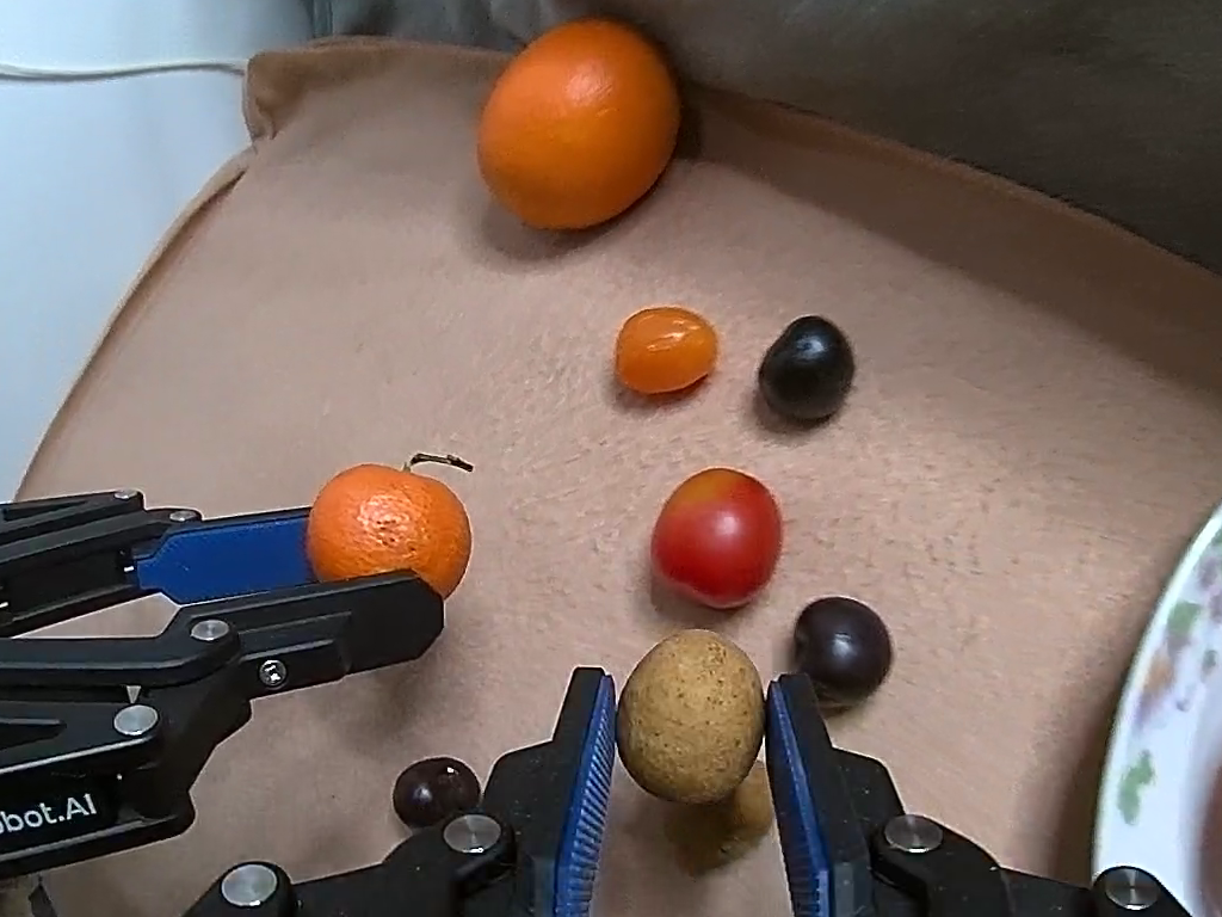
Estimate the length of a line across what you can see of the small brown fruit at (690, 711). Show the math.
Physical span ~ 3.0 cm
Edge pixels: (690, 629), (690, 805)
Span in pixels = 805 - 629 = 176 px
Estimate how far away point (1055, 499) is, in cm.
16.9
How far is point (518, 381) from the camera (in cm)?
22.6
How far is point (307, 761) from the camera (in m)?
0.203
